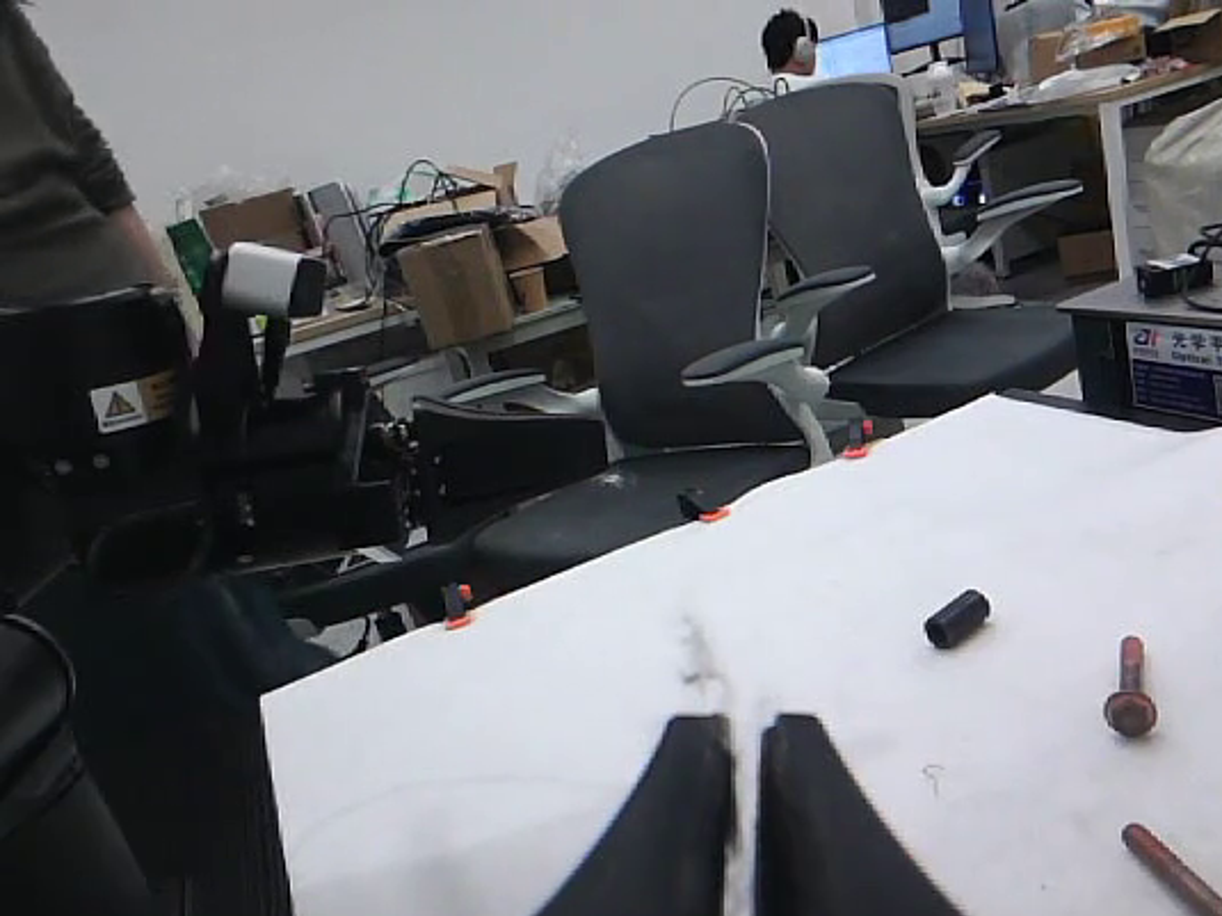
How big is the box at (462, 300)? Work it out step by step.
Actual span ~ 20.7 cm
Edges: (442, 238), (475, 338)
Span in pixels = sqrt((475 - 442)**2 + (338 - 238)**2) = 105 px
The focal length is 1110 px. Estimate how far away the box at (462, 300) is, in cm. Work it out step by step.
Distance = focal length * actual span / span in pixels = 1110 * 20.7 / 105 = 218.8 cm
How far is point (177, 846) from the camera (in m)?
0.58
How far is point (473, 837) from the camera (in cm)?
51.4
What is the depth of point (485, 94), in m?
3.62
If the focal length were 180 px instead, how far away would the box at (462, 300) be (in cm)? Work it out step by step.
Distance = focal length * actual span / span in pixels = 180 * 20.7 / 105 = 35.5 cm
